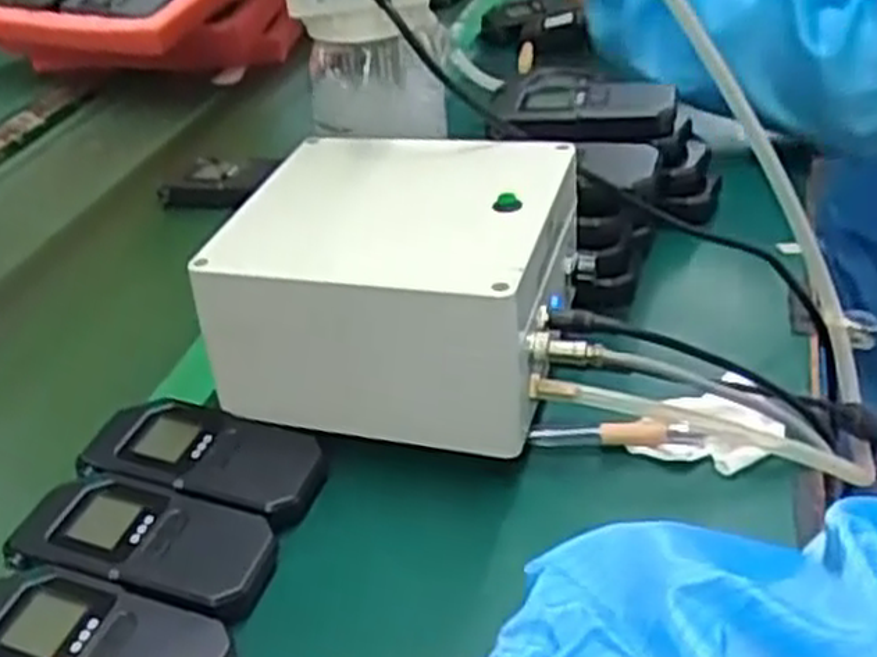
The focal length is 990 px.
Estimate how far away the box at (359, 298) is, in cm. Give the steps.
Endpoints: (191, 291), (567, 291)
Real span ≈ 20.0 cm
Span in the image = 567 - 191 = 376 px
Distance from the camera = focal length × real span / span in the image = 990 × 20.0 / 376 = 52.7 cm
